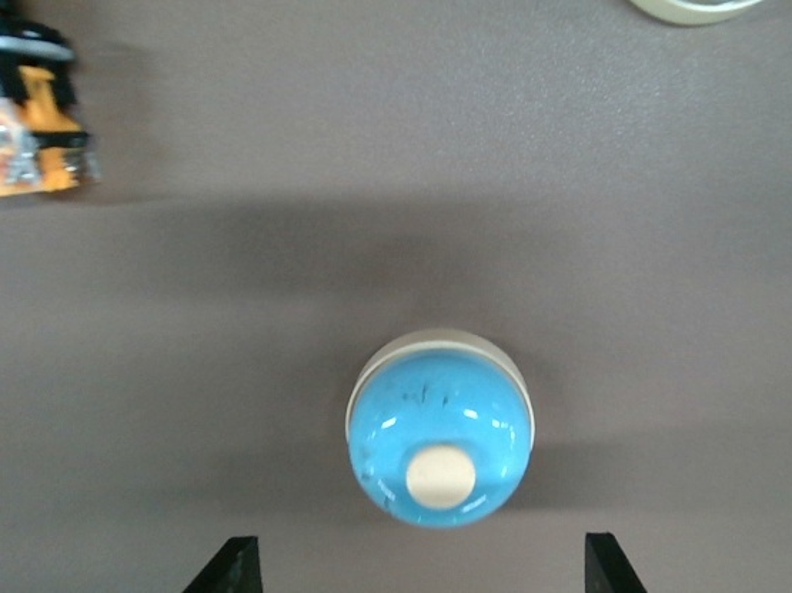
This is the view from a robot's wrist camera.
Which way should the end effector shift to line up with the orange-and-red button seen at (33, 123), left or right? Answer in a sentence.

To reach the orange-and-red button seen at (33, 123), the hand has to go left.

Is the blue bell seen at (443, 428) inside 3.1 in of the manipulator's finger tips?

yes

